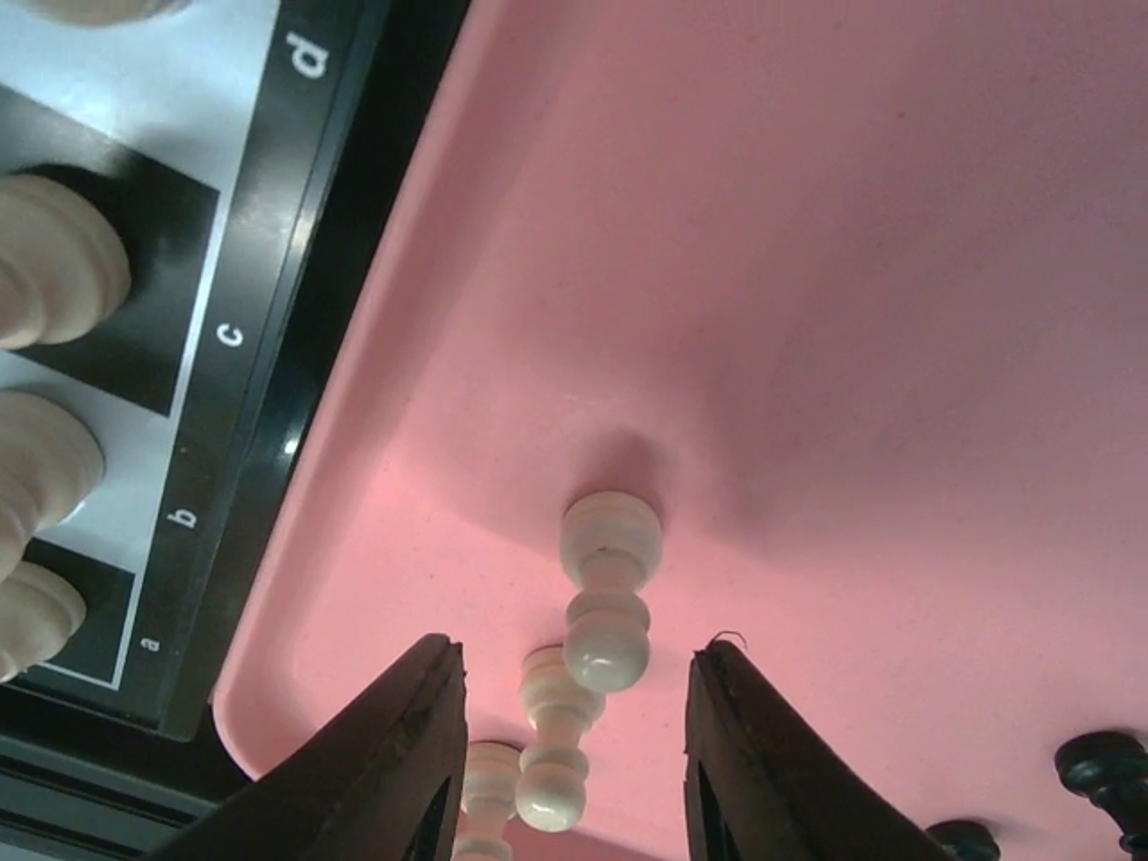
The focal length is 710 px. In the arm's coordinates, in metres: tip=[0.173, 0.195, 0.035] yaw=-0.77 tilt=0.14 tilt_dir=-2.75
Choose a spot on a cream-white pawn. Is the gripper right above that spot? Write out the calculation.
Cream-white pawn: at (612, 533)
Going straight down, the gripper lands at: (582, 678)
Gap right in the image ≈ 0.003 m
Gap up in the image ≈ 0.013 m
Image right, in the arm's axes = (cos(yaw), sin(yaw)) = (cos(-0.77), sin(-0.77)) = (0.718, -0.696)
Image up, in the arm's axes = (-sin(yaw), cos(yaw)) = (0.696, 0.718)
Move = gap right · image right + gap up · image up = 0.003 · (0.718, -0.696) + 0.013 · (0.696, 0.718) = (0.011, 0.007) m
New position = tip + move = (0.173, 0.195) + (0.011, 0.007) = (0.184, 0.202) m
Length of the move = √(0.011² + 0.007²) = 0.013 m
Lined up (within 0.02 m)? 0.013 < 0.02, so yes
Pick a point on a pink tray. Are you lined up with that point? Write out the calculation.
Pink tray: at (786, 269)
Going straight down, the gripper lands at: (582, 678)
Gap right in the image ≈ 0.023 m
Gap up in the image ≈ 0.051 m
Image right, in the arm's axes = (cos(yaw), sin(yaw)) = (cos(-0.77), sin(-0.77)) = (0.718, -0.696)
Image up, in the arm's axes = (-sin(yaw), cos(yaw)) = (0.696, 0.718)
Move = gap right · image right + gap up · image up = 0.023 · (0.718, -0.696) + 0.051 · (0.696, 0.718) = (0.052, 0.021) m
New position = tip + move = (0.173, 0.195) + (0.052, 0.021) = (0.225, 0.216) m
Length of the move = √(0.052² + 0.021²) = 0.056 m
Lined up (within 0.02 m)? 0.056 ≥ 0.02, so no
